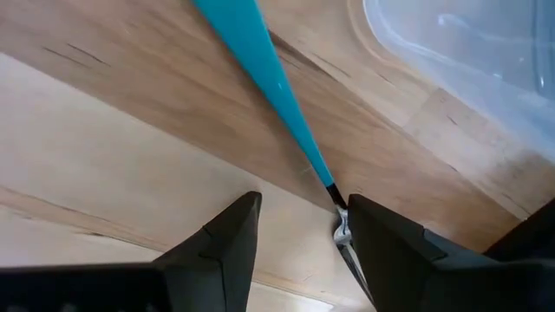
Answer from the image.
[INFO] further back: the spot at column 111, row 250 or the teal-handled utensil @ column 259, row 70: spot at column 111, row 250
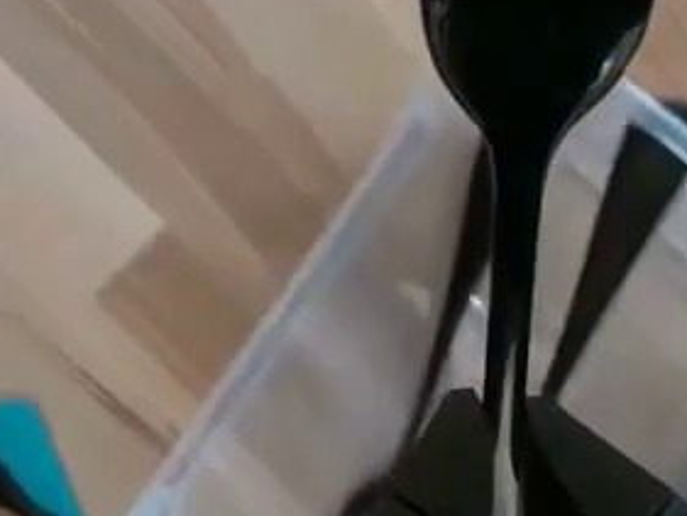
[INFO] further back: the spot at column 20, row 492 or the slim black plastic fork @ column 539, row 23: spot at column 20, row 492
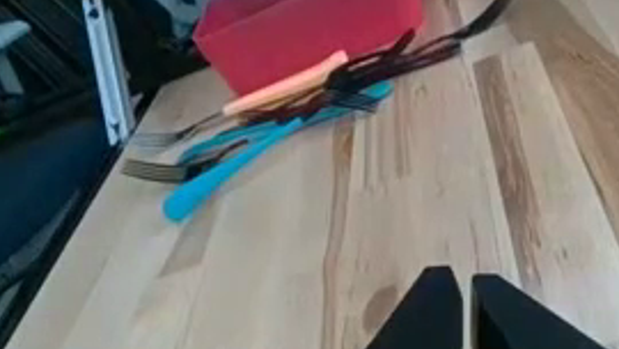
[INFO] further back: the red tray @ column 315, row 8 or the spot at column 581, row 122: red tray @ column 315, row 8
